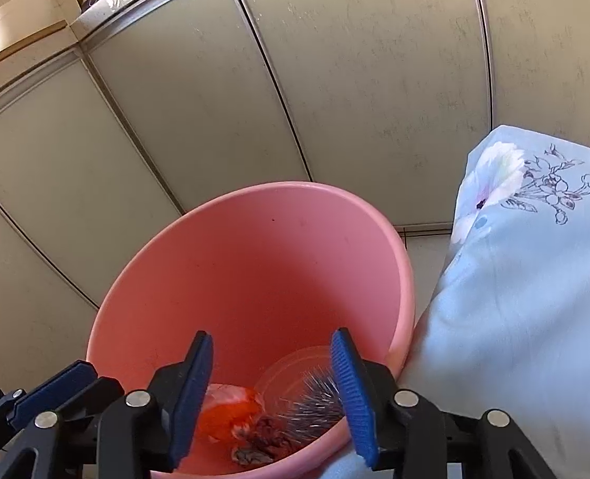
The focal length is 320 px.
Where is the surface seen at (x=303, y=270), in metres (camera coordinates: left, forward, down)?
(-0.008, 0.300, 0.029)

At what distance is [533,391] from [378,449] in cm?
9.8

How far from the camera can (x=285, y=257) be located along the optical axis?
29.5 cm

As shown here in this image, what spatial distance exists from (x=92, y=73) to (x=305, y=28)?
473mm

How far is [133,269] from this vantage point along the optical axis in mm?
242

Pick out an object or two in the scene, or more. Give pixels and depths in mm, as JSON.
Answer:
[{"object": "cloth-covered table", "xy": [549, 286], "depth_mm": 129}, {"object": "basin", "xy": [260, 244], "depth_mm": 290}]

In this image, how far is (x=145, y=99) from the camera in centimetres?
60.6

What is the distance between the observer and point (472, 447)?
62 mm

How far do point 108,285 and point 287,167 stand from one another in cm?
46.1

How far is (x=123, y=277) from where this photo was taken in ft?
0.769

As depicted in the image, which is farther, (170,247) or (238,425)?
(170,247)

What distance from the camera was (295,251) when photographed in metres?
0.288

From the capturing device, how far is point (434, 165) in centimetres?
60.7

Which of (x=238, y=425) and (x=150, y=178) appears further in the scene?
(x=150, y=178)

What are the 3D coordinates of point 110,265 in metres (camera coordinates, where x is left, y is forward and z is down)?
(0.391, 0.608, 0.052)

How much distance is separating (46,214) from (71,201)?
0.208 ft

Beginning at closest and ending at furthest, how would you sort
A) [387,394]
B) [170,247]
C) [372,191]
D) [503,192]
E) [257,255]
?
1. [387,394]
2. [503,192]
3. [170,247]
4. [257,255]
5. [372,191]

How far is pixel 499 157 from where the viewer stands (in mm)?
201
